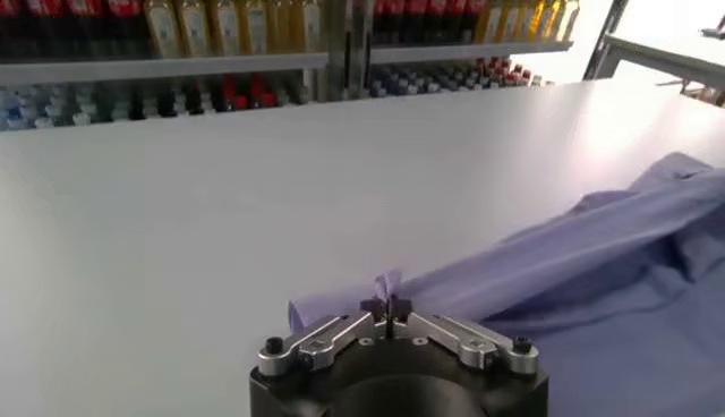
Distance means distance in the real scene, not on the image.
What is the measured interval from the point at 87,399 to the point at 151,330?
5.0 centimetres

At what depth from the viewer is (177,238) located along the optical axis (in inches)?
12.70

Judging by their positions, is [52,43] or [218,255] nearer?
[218,255]

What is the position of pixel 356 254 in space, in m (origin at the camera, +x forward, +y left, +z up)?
(0.328, 0.009, -0.037)

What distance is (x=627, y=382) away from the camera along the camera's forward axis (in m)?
0.24

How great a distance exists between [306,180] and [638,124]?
0.60 metres

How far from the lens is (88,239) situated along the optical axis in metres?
0.31

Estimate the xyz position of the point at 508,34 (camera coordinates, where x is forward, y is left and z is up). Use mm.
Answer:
(1270, -488, 609)

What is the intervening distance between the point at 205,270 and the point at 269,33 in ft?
2.80

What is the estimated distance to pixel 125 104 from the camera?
102.2cm

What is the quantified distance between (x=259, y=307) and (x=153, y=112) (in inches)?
36.84

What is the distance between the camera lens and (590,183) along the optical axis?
1.529 ft

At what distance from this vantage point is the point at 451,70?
1.47m

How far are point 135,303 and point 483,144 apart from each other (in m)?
0.45

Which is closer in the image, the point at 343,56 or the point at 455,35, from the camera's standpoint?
the point at 343,56

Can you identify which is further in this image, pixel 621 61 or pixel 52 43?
pixel 621 61

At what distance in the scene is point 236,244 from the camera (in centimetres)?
32.5

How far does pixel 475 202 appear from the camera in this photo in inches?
16.09

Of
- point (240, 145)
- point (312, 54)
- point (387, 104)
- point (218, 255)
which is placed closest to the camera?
point (218, 255)

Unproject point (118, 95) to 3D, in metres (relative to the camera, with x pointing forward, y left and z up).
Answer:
(1.034, 0.696, 0.326)

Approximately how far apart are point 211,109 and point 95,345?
2.976 ft

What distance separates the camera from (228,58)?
0.93 meters

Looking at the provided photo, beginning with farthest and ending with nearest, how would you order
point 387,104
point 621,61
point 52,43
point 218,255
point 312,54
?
point 621,61 > point 312,54 > point 52,43 > point 387,104 > point 218,255
